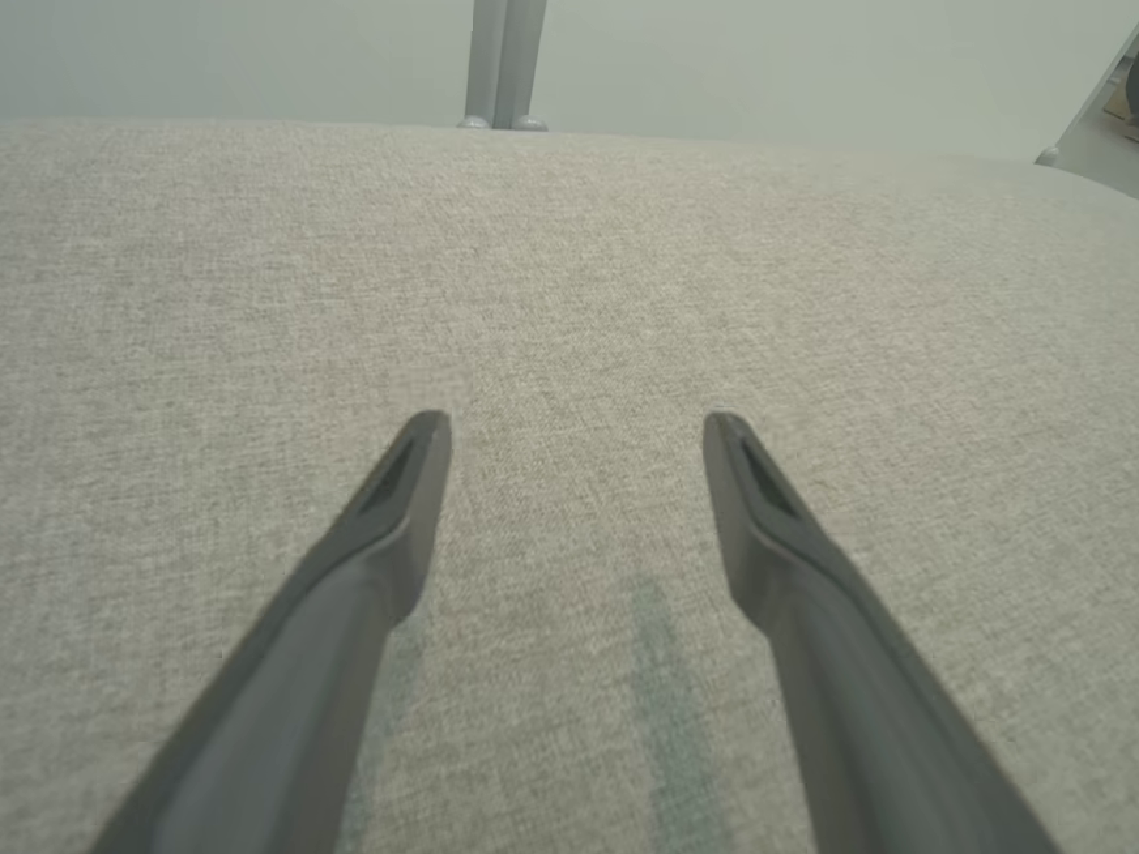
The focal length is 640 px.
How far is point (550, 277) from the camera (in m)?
0.191
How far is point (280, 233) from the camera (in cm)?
18.2
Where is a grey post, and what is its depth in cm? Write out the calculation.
Pixel: (516, 35)
Edge pixels: (470, 36), (540, 39)
Apparent size = sqrt((540 - 470)^2 + (39 - 36)^2) = 70 px
Real size: about 6.0 cm
Distance from the camera = focal length * real size / apparent size = 640 * 6.0 / 70 = 54.9 cm
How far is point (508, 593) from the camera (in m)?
0.117
